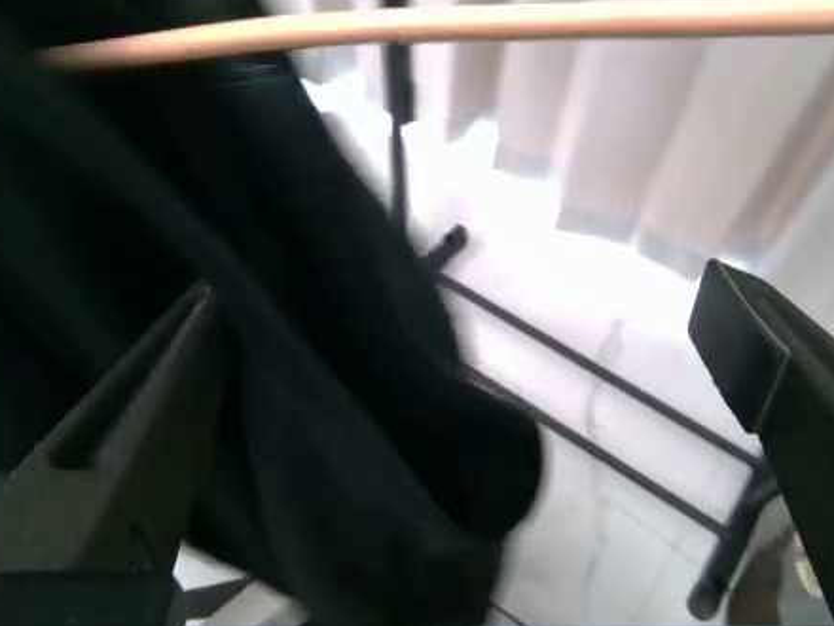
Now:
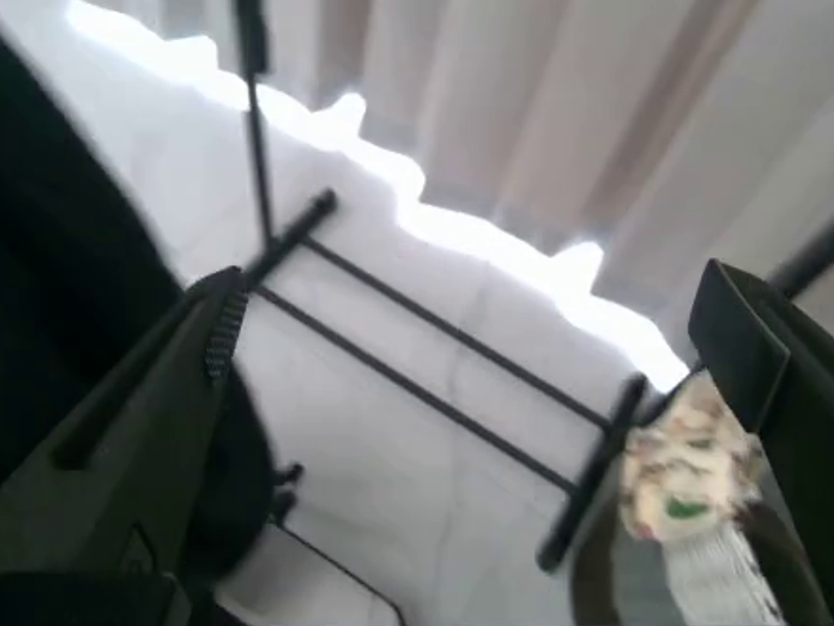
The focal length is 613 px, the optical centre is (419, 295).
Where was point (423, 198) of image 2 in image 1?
[558, 224]
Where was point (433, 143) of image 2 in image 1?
[567, 173]
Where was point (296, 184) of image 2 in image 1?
[430, 217]
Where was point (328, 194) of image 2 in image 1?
[459, 230]
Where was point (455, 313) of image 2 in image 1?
[590, 345]
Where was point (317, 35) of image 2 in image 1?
[450, 73]
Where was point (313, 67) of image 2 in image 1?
[449, 101]
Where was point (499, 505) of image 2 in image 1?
[644, 545]
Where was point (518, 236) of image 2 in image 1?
[657, 260]
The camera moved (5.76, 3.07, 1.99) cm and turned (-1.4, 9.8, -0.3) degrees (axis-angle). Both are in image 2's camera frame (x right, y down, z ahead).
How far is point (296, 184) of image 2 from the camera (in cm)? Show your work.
Match in image 1: (430, 217)
Lens distortion: small
Without the rotation = (430, 217) rotated by (1.4, -9.8, 0.3) degrees = (325, 200)
Parallax in x = 325 - 296 = 29 px
Pixels from centre = 325 - 419 = -94 px
Depth = (focal length * move right - pixels from centre * move ahead) / parallax = (613 * 5.76 - (-94) * 1.99) / 29 = (3530.88 - (-187.06)) / 29 = 3717.94 / 29 = 128.2 cm
